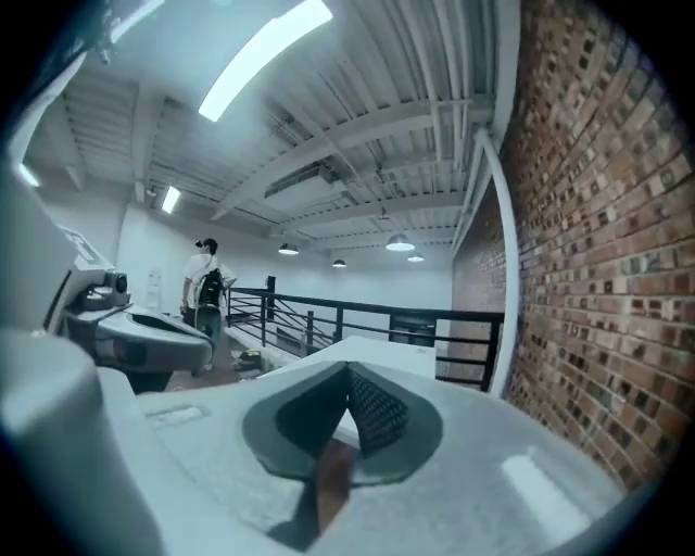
Prompt: Q: distance between the table seen at (369,353) and the spot at pixel (333,173)?
Response: I get 266 cm.

Prompt: Is the camera more than 140 cm away from the table seen at (369,353)? Reply YES or NO.
Response: NO

Prompt: Say the depth of the spot at pixel (326,147).
Response: It's about 161 cm away.

Prompt: i need the depth for the spot at pixel (333,173)
Response: Roughly 241 cm from the viewpoint.

